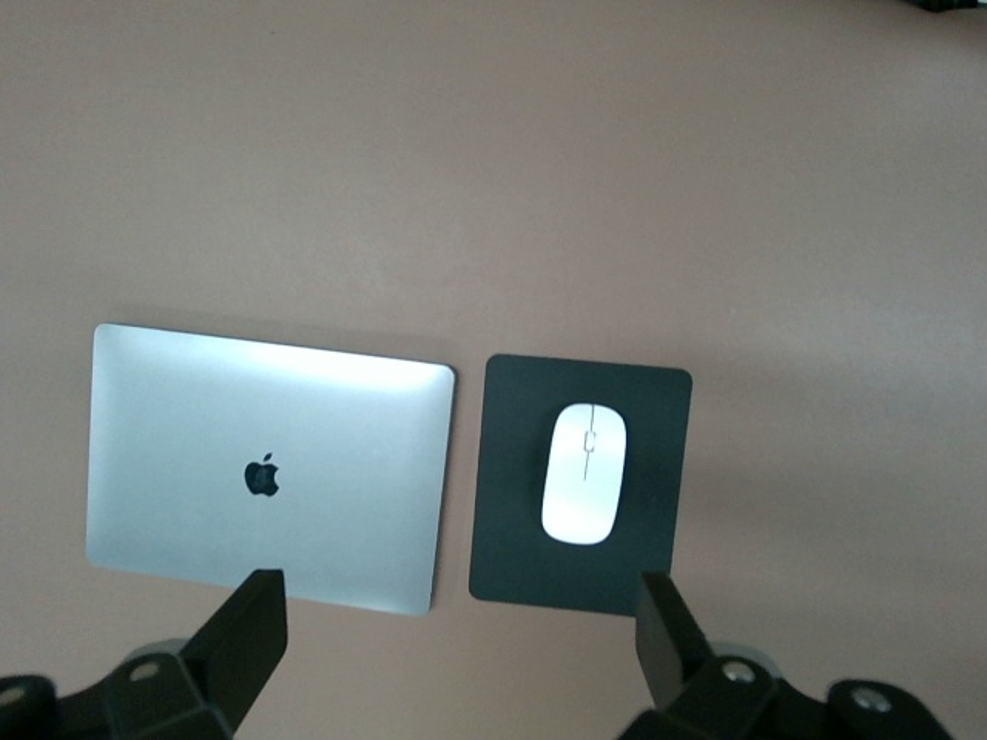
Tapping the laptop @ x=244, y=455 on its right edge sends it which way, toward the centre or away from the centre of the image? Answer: away from the centre
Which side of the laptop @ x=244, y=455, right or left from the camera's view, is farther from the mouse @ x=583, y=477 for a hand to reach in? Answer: left
